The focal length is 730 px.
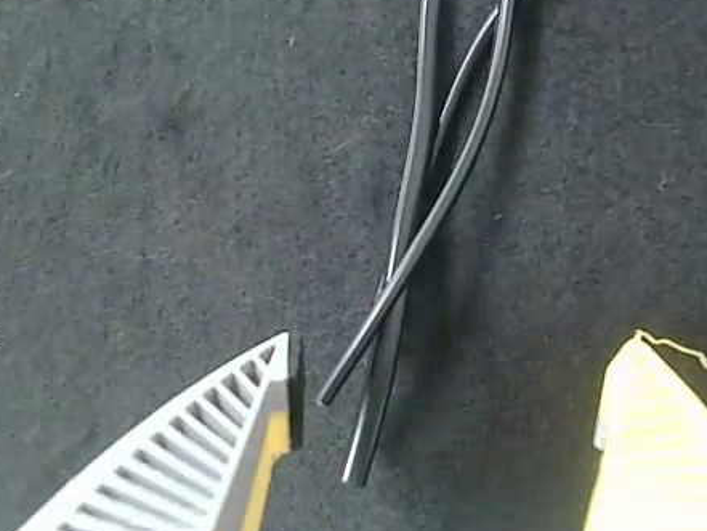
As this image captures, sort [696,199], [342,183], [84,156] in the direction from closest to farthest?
[696,199]
[342,183]
[84,156]

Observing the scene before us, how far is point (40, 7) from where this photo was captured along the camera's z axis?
195 millimetres

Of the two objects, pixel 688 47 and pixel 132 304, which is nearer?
pixel 688 47

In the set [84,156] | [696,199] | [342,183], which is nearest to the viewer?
[696,199]

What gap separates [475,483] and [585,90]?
0.082 meters

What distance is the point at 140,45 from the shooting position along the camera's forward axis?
184 millimetres

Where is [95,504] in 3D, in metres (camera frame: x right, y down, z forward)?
(-0.032, 0.029, 0.091)

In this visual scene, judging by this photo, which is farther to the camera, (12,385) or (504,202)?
(12,385)

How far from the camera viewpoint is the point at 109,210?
0.178m

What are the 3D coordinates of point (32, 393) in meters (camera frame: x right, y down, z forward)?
(-0.077, 0.031, 0.174)

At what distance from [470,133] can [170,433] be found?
0.080 meters

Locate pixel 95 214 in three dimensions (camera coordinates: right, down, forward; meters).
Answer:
(-0.064, -0.013, 0.179)

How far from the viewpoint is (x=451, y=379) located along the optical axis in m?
0.149

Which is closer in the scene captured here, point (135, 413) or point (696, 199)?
point (696, 199)

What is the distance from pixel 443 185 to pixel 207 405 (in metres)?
0.073

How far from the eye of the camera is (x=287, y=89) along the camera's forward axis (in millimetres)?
170

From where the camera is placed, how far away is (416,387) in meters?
0.150

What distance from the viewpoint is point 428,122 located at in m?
0.154

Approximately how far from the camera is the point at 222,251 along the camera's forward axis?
0.167 metres

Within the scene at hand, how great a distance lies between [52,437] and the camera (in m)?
0.171

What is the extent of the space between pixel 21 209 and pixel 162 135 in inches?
1.68

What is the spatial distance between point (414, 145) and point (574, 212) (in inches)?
1.38
